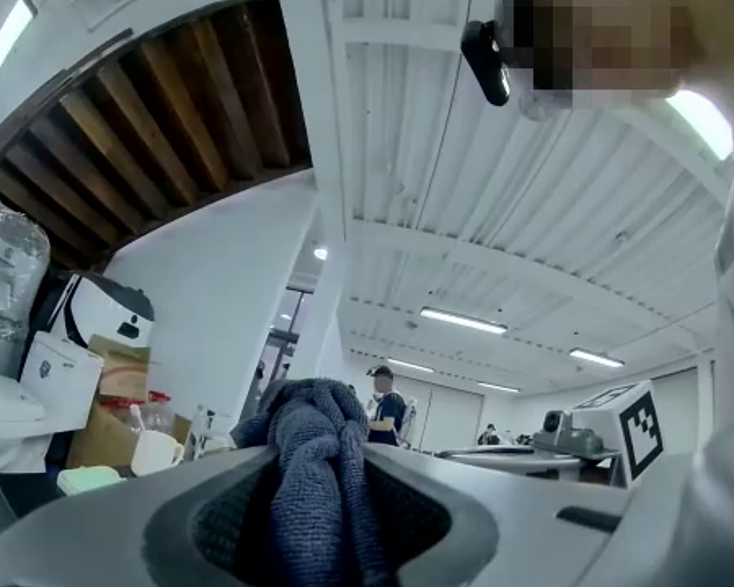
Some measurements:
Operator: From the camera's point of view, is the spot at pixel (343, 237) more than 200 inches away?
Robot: No.
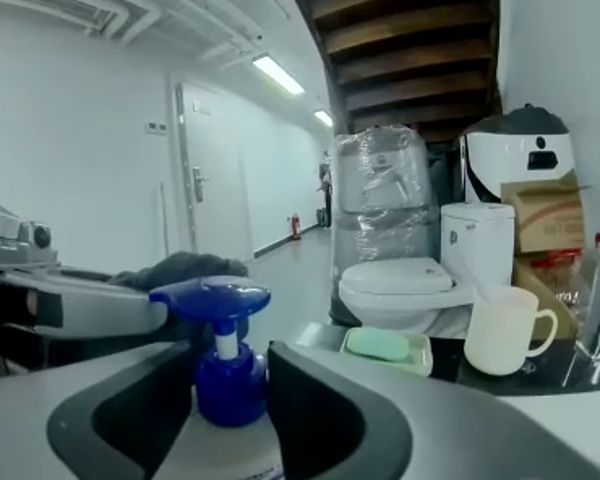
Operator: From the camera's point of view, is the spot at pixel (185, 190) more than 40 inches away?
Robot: Yes.
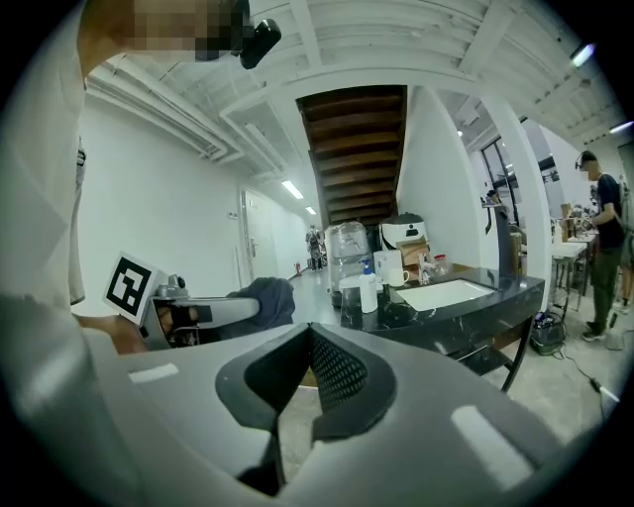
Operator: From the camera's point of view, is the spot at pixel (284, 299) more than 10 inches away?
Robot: No.
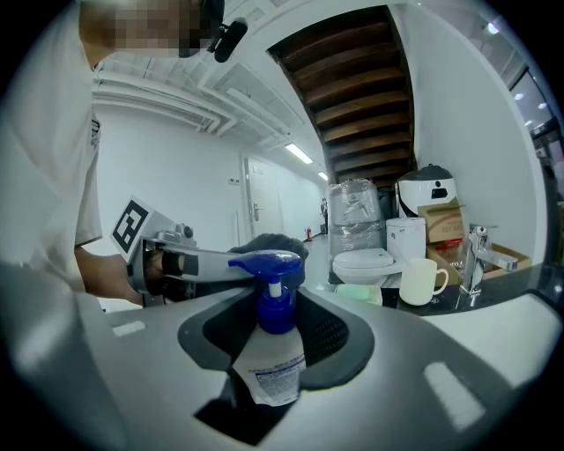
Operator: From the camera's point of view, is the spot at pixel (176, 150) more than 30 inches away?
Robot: Yes.
